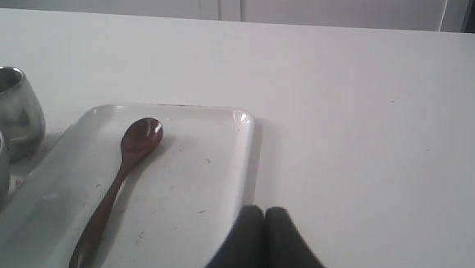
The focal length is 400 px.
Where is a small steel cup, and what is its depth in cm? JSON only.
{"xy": [16, 113], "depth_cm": 39.6}
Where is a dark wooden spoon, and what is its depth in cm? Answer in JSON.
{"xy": [116, 188], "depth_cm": 37.1}
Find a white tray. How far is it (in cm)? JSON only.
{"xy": [198, 204], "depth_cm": 36.2}
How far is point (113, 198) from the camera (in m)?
0.360
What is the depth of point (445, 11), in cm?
102.4
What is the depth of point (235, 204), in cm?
36.1
